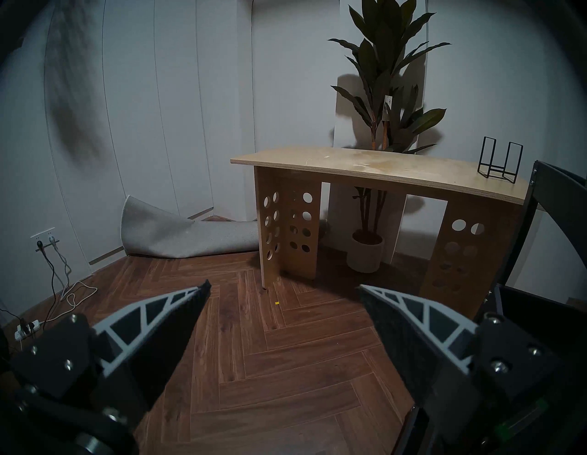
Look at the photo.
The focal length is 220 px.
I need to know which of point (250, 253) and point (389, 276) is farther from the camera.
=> point (250, 253)
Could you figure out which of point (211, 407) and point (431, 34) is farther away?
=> point (431, 34)
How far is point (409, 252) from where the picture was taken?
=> roughly 1.60 m
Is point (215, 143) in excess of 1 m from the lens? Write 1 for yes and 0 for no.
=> 1
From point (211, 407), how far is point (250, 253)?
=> roughly 1.03 m
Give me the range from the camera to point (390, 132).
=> roughly 1.14 m
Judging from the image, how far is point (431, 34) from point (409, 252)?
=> roughly 1.44 m
